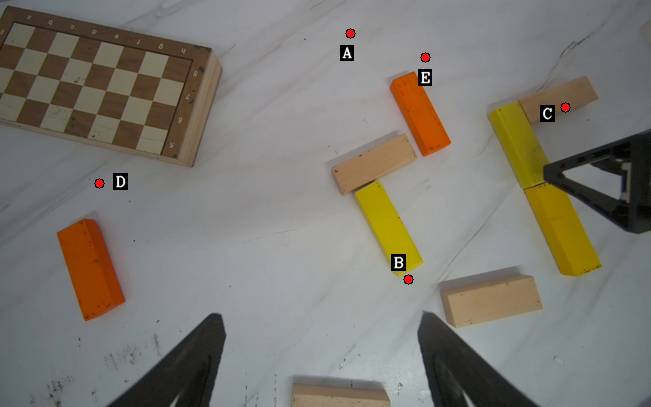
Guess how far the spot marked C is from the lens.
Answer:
10.0 inches.
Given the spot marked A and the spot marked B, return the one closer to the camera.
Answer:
The spot marked B.
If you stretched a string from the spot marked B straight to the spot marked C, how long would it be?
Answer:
10.0 inches.
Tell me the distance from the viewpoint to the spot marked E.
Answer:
11.0 inches.
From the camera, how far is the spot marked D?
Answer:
9.8 inches.
